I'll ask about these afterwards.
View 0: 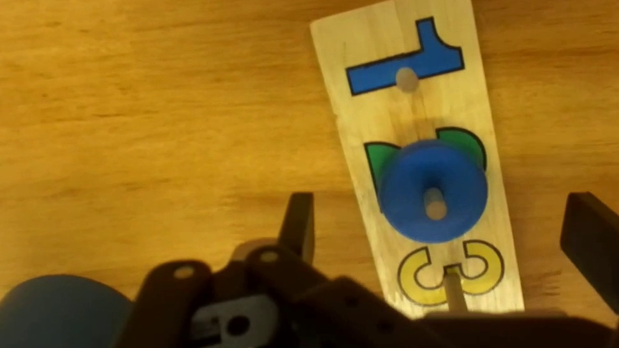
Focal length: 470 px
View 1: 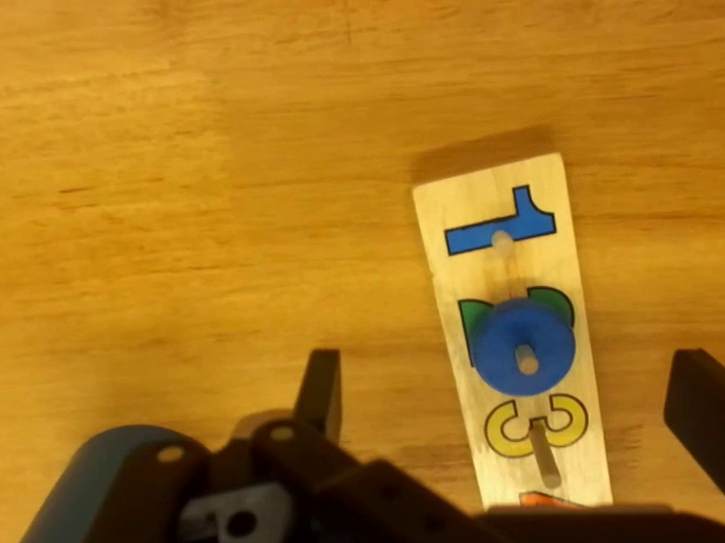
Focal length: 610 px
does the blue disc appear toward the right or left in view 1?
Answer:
right
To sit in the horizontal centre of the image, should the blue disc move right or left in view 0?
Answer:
left
